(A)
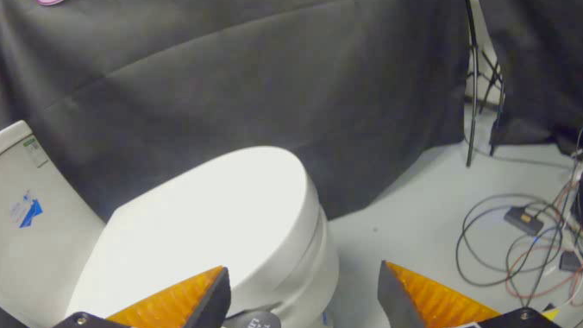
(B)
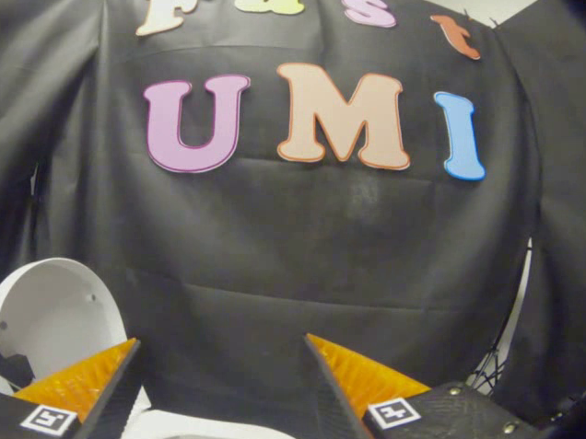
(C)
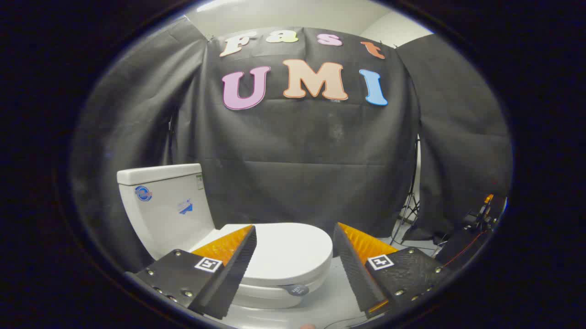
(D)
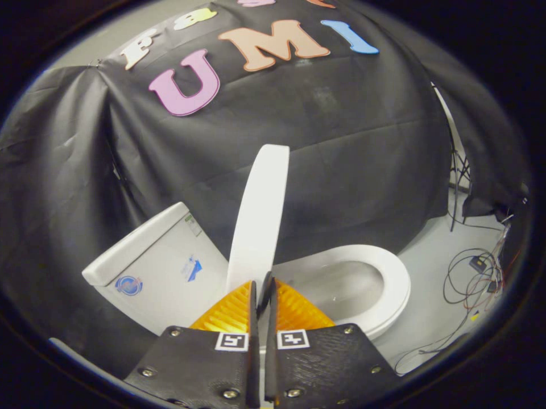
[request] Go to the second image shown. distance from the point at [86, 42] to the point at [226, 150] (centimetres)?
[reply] From the point at [86, 42] to the point at [226, 150] it is 65.2 centimetres.
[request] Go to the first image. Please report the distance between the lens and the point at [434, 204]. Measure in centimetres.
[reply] In camera coordinates, the point at [434, 204] has a depth of 63.7 centimetres.
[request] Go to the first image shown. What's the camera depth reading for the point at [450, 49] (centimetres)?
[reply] Measured from the camera, the point at [450, 49] is 61.6 centimetres away.
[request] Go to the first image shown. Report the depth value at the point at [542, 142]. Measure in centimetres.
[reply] Along the camera's viewing axis, the point at [542, 142] is 61.6 centimetres out.
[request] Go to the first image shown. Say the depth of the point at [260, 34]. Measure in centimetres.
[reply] The camera sees the point at [260, 34] at a depth of 54.0 centimetres.
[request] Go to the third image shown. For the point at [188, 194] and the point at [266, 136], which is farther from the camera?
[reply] Between the point at [188, 194] and the point at [266, 136], the object deeper in the scene is the point at [266, 136].
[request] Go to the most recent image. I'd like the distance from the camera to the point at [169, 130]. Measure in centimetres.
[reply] In camera coordinates, the point at [169, 130] has a depth of 57.9 centimetres.
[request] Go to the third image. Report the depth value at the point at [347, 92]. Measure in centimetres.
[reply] As far as I can tell, the point at [347, 92] is 65.4 centimetres from the camera.
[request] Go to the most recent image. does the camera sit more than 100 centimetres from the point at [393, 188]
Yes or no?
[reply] no
